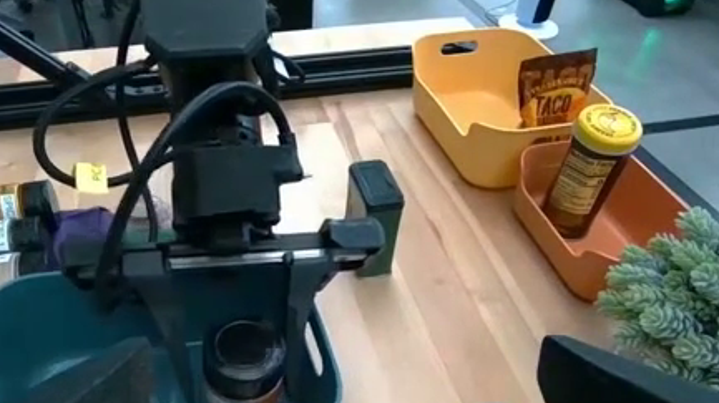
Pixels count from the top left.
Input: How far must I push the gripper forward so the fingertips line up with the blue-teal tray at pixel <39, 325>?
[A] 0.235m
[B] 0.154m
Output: A
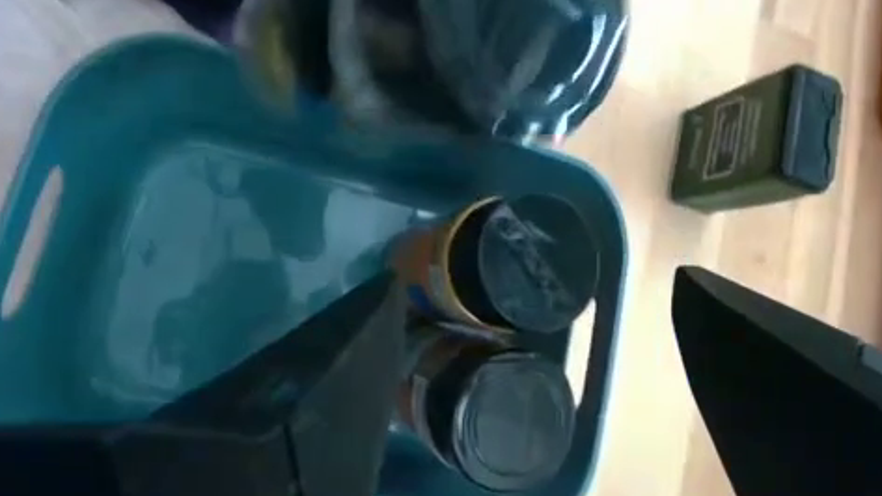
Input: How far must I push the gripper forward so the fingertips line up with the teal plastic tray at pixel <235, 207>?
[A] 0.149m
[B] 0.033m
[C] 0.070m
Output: A
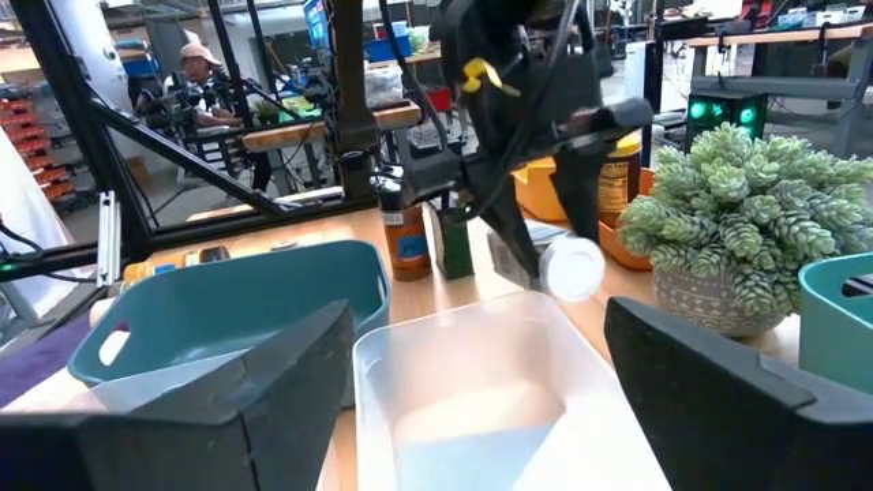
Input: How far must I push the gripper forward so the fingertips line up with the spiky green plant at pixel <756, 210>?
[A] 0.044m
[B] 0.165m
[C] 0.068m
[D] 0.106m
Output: B
